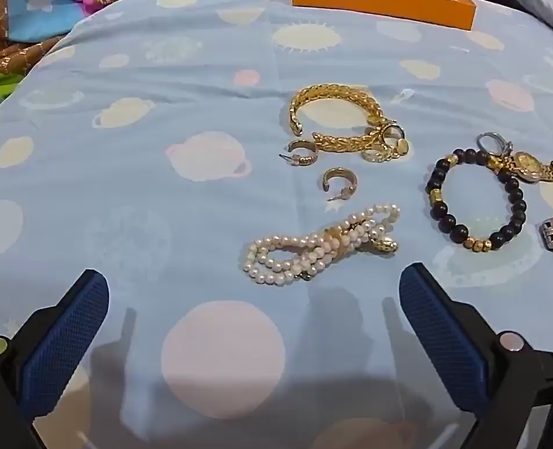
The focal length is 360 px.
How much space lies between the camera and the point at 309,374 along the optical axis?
12.4 centimetres

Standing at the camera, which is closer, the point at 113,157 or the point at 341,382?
the point at 341,382

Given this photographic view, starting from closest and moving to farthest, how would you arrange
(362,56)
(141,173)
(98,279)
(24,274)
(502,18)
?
(98,279) < (24,274) < (141,173) < (362,56) < (502,18)

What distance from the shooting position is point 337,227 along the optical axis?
0.151m

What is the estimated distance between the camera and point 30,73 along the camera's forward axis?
0.882ft

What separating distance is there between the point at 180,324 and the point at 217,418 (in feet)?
0.135

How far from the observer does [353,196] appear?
0.570ft

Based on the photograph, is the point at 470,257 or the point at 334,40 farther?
the point at 334,40

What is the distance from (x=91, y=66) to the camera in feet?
0.862

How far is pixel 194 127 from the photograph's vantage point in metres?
0.207

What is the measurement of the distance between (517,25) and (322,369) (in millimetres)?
476

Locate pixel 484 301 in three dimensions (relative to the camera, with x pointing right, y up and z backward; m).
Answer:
(0.091, -0.037, -0.136)

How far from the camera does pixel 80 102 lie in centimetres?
23.0

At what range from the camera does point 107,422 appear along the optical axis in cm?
11.0

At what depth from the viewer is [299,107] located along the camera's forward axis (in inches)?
8.54

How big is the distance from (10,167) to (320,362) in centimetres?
22.1

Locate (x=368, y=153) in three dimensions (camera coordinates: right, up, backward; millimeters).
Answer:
(52, 38, -191)

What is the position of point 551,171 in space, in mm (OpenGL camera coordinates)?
(176, 24, -176)

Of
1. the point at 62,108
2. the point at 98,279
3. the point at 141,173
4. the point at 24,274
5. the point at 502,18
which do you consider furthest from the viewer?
the point at 502,18

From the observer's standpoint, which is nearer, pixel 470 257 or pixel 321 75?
pixel 470 257

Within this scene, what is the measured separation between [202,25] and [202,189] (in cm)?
21.4

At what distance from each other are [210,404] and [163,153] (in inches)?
5.44

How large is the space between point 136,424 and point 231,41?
286mm
